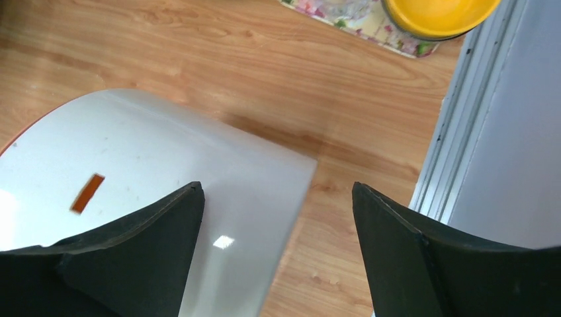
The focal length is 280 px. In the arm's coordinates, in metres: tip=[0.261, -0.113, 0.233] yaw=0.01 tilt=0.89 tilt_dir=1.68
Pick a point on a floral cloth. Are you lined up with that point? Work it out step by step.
Floral cloth: at (370, 26)
Going straight down, the gripper lands at: (269, 189)
Offset right in the image ~ 0.094 m
Offset up in the image ~ 0.181 m
Image right, in the arm's axes = (cos(yaw), sin(yaw)) = (cos(0.01), sin(0.01)) = (1.000, 0.010)
Image up, in the arm's axes = (-sin(yaw), cos(yaw)) = (-0.010, 1.000)
Move = offset right * image right + offset up * image up = 0.094 * (1.000, 0.010) + 0.181 * (-0.010, 1.000) = (0.092, 0.182) m
Goal = tip + move = (0.261, -0.113) + (0.092, 0.182) = (0.353, 0.069) m
Distance to move = sqrt(0.092**2 + 0.182**2) = 0.204 m
Lined up (within 0.02 m)? 0.204 >= 0.02, so no
